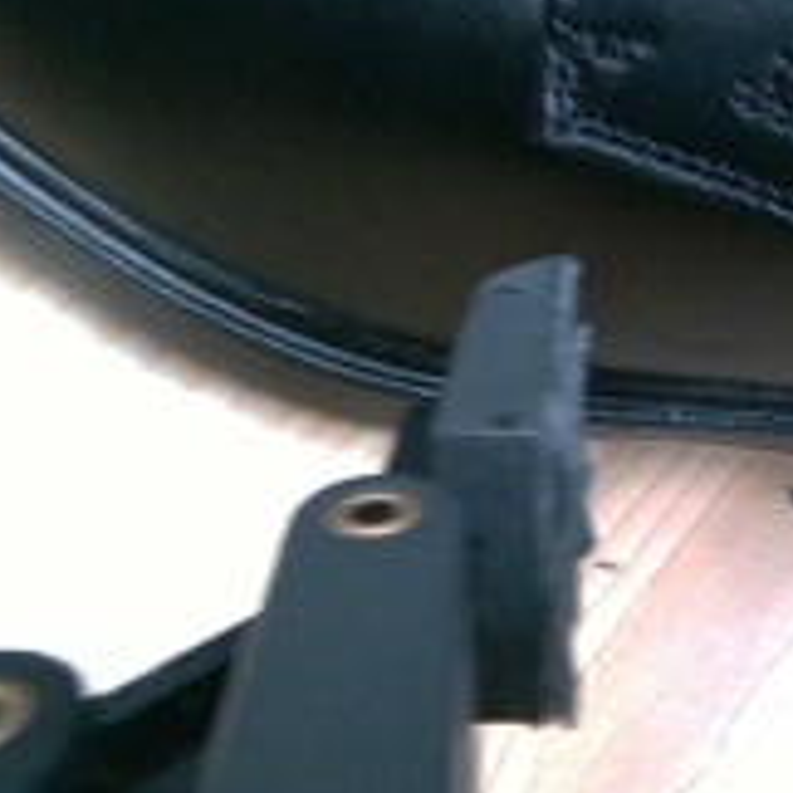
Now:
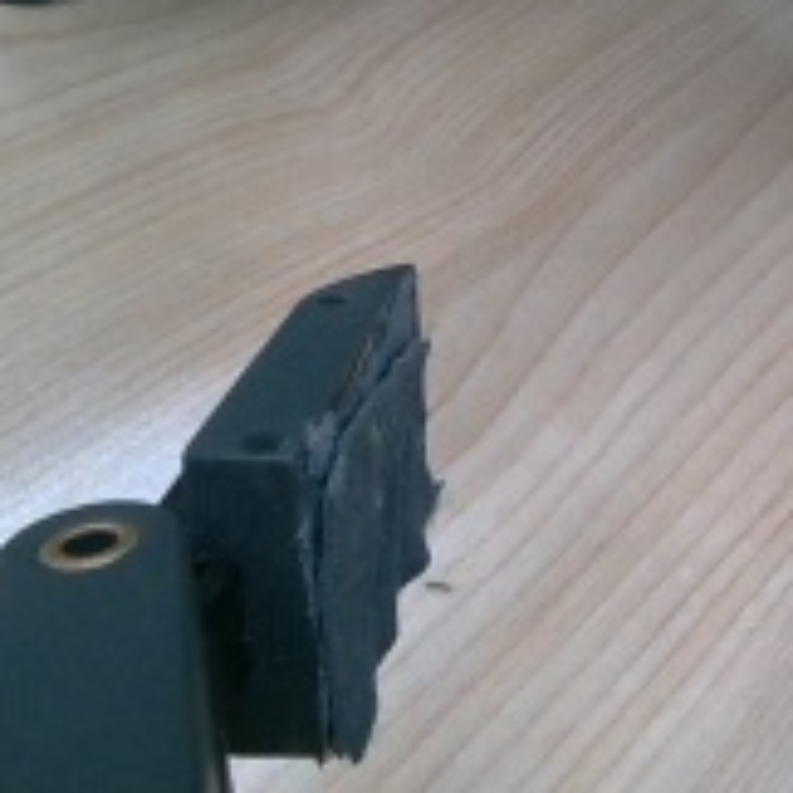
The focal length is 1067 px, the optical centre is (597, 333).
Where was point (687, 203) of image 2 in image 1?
hidden
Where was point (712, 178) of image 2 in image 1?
hidden
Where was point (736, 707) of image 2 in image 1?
hidden
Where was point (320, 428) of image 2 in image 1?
on the gripper
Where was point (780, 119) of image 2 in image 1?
out of view
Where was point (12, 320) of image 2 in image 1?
out of view
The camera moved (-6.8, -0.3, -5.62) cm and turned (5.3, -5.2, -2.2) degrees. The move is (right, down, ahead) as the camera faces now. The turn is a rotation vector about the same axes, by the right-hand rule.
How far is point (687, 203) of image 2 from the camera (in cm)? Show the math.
Match in image 1: hidden, so can't triangulate
Depth ≈ 22.3 cm
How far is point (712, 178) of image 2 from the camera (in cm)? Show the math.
Match in image 1: hidden, so can't triangulate
Depth ≈ 22.8 cm
